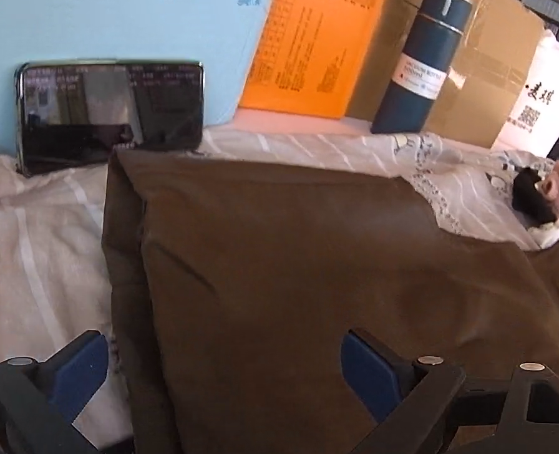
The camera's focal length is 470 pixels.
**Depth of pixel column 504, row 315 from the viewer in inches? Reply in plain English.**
The camera depth at pixel column 504, row 315 is 9.5 inches.

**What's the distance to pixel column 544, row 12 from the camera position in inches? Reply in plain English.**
In this image, the depth of pixel column 544, row 12 is roughly 196.3 inches.

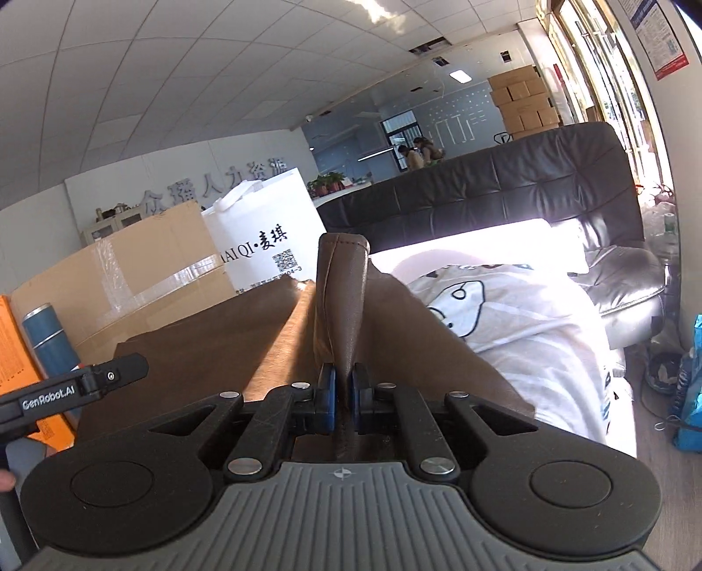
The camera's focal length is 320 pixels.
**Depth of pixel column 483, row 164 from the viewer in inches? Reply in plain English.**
The camera depth at pixel column 483, row 164 is 50.1 inches.

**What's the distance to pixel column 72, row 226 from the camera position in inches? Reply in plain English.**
In this image, the depth of pixel column 72, row 226 is roughly 114.5 inches.

